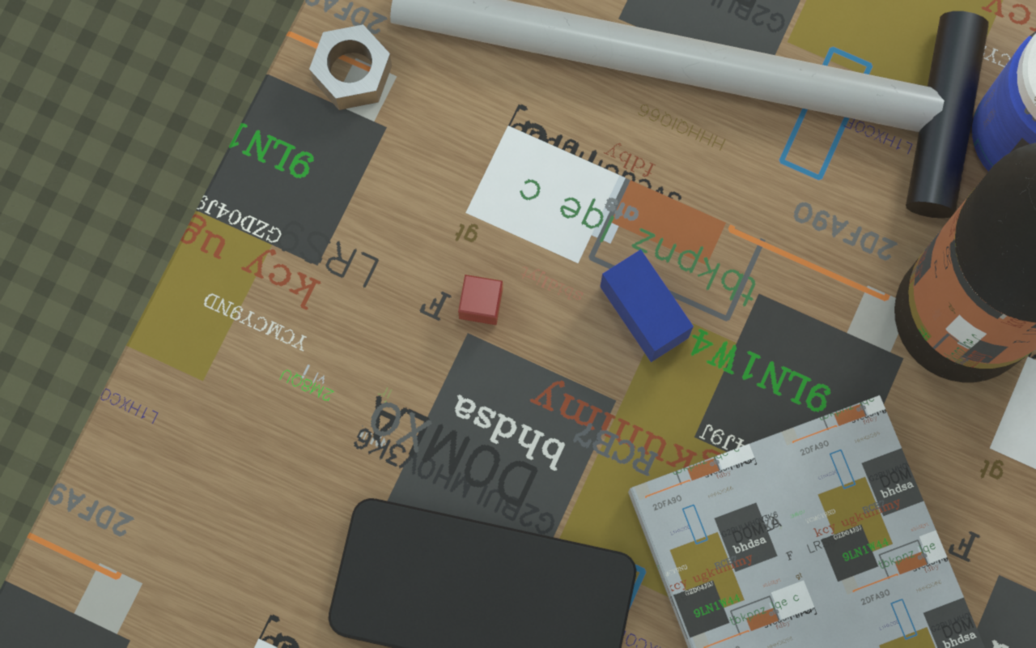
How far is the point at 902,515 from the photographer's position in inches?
40.20

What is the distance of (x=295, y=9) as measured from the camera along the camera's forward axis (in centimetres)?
201.6

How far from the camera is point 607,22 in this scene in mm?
1074

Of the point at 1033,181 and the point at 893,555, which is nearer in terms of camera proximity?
the point at 1033,181

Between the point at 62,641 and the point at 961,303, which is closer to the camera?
the point at 961,303

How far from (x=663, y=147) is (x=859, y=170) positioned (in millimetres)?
108

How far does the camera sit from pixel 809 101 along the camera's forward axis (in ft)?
3.499

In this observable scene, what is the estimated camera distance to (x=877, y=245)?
1.069 meters

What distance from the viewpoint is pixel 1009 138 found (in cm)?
102.0

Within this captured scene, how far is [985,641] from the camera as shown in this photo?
1.024 metres

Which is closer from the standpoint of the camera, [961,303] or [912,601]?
[961,303]

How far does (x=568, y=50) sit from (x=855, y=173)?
170 millimetres

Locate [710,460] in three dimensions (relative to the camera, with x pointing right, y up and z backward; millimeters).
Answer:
(100, -71, -1027)

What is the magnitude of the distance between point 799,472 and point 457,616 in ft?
0.632

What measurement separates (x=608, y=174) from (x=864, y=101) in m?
0.144

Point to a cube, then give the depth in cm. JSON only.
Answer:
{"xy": [480, 300], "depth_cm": 104.1}

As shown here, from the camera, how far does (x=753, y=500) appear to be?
102.3cm

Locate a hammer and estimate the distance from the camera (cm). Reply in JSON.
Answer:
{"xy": [754, 75], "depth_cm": 106.4}

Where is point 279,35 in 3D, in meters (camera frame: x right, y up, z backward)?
(-0.243, 0.294, -2.010)
